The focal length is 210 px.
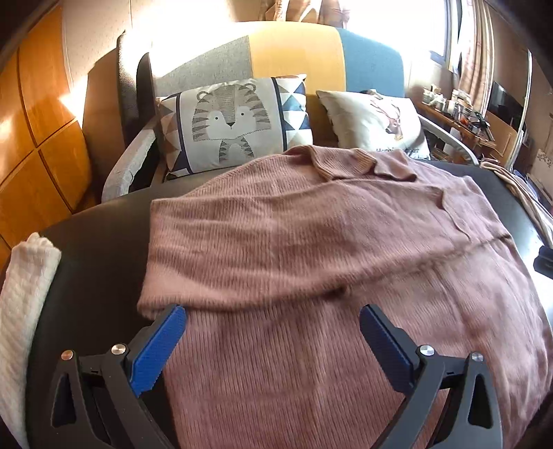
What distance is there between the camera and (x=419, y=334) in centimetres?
12.9

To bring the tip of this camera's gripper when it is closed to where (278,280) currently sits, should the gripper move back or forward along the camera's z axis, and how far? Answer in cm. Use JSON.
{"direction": "forward", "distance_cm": 3.1}

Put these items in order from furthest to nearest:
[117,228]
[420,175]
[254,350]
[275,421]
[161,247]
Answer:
[420,175], [117,228], [161,247], [254,350], [275,421]

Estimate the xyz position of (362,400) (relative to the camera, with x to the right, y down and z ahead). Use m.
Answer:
(0.061, 0.109, 0.104)

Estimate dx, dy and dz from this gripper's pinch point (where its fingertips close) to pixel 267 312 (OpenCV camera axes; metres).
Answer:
(-0.003, 0.020, 0.024)

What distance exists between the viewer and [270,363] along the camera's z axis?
130mm

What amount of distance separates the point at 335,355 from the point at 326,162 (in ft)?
0.787

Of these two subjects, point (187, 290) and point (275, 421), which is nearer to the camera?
point (275, 421)

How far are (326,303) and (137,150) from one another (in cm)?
59.8

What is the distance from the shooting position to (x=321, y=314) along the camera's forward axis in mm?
151

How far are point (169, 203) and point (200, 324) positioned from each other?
143mm

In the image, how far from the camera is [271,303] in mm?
154

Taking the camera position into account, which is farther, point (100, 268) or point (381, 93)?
point (381, 93)

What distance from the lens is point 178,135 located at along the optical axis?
56.6 centimetres

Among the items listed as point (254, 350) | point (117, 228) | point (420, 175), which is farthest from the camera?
point (420, 175)

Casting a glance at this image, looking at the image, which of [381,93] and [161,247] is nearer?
[161,247]

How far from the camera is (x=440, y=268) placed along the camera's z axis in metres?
0.167

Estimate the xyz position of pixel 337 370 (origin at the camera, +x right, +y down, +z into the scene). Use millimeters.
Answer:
(45, 89, 122)

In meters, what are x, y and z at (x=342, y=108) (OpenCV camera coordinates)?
(0.250, -0.472, 0.623)

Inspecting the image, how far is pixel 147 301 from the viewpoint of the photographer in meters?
0.145

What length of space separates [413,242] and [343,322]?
105mm

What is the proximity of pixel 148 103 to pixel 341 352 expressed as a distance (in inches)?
36.85

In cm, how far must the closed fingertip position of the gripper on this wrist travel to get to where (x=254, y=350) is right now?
4.5

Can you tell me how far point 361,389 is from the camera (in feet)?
0.359

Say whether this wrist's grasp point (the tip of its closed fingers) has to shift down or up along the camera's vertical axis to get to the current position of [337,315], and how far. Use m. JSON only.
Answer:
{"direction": "down", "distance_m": 0.022}

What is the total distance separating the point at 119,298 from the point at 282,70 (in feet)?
2.709

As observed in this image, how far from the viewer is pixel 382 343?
8.2 cm
